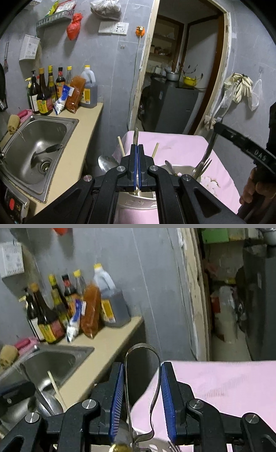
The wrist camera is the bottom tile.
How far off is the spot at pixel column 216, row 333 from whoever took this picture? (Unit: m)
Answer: approx. 1.673 m
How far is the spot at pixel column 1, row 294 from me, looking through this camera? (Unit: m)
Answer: approx. 0.678 m
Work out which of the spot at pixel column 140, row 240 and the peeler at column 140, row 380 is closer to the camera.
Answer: the spot at pixel column 140, row 240
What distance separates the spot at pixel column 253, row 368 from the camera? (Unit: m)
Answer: approx. 0.376 m
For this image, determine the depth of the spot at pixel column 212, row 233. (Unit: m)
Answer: approx. 1.397 m
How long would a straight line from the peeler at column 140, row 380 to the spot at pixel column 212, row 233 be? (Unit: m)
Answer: approx. 1.392 m
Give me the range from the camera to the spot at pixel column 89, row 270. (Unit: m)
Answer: approx. 0.746 m
